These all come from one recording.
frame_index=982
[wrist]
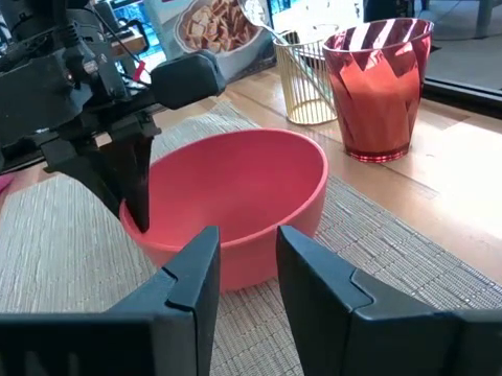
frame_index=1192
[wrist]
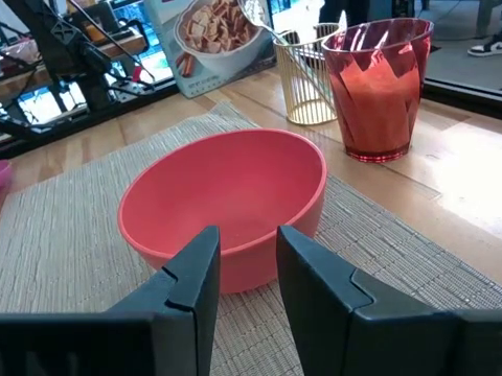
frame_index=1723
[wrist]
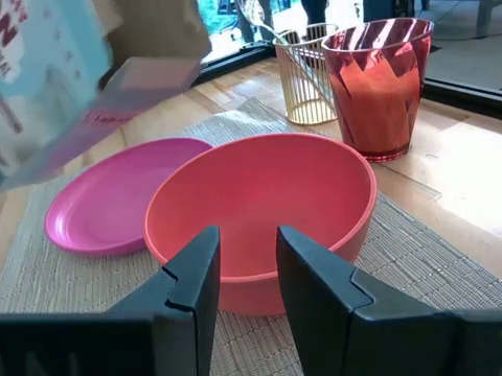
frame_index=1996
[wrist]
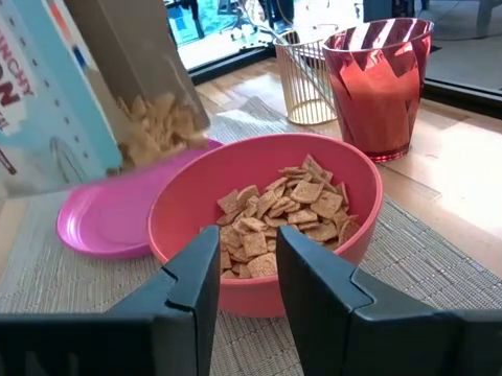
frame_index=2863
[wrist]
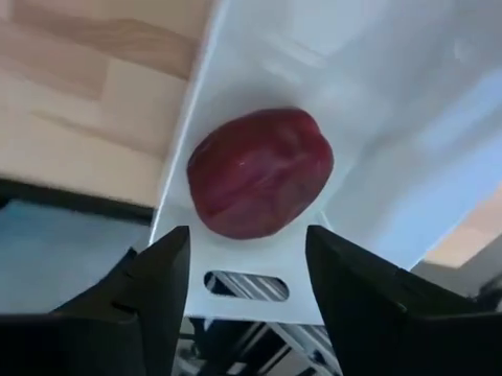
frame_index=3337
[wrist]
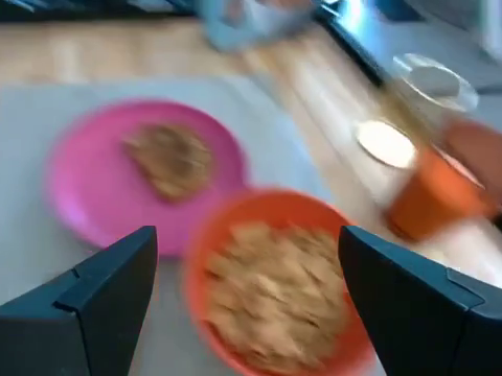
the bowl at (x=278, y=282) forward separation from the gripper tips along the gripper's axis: 0.129 meters
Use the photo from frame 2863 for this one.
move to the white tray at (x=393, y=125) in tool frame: right 0.096 meters, up 0.017 meters, forward 0.118 meters
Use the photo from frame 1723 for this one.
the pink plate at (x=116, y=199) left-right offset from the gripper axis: left 0.140 meters
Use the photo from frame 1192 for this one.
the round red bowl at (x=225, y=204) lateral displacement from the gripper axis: left 0.011 meters
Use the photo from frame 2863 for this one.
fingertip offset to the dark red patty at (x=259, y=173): right 0.008 meters, up 0.000 meters, forward 0.073 meters
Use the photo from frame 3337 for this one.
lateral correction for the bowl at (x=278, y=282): right
